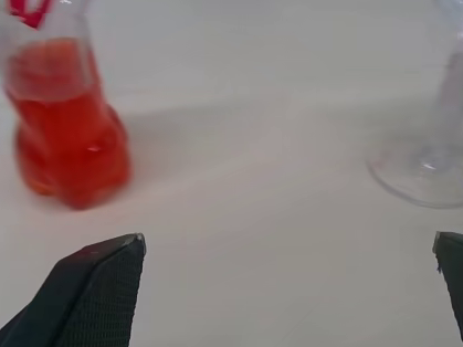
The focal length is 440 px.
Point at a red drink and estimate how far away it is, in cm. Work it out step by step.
Location: (72, 138)
Edges: (18, 131), (116, 115)
Apparent size = √((116 − 18)² + (131 − 115)²) = 99 px
True size ≈ 5.0 cm
Depth = focal length × true size ÷ apparent size = 440 × 5.0 ÷ 99 = 22.2 cm
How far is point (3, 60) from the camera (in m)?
0.185
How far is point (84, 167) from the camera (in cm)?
22.3
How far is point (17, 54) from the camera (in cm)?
18.3
